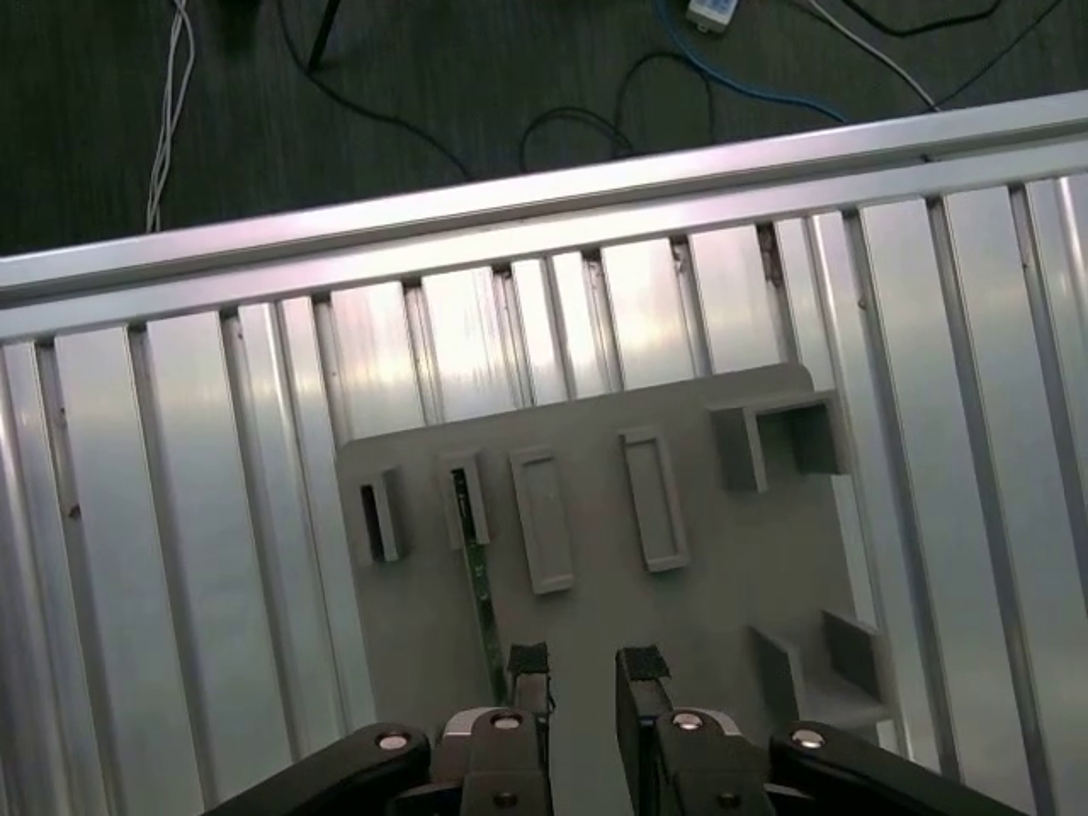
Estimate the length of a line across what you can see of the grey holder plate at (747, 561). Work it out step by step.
True size ≈ 20.5 cm
Edge pixels: (368, 647), (843, 563)
Size in the image = √((843 − 368)² + (647 − 563)²) = 482 px
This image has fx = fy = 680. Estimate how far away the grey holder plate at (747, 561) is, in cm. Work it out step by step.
Distance = focal length × true size ÷ size in the image = 680 × 20.5 ÷ 482 = 28.9 cm
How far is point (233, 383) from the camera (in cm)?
29.2
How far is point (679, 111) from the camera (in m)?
1.145
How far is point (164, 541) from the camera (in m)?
0.286
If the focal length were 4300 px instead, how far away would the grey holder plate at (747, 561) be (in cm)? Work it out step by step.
Distance = focal length × true size ÷ size in the image = 4300 × 20.5 ÷ 482 = 182.9 cm
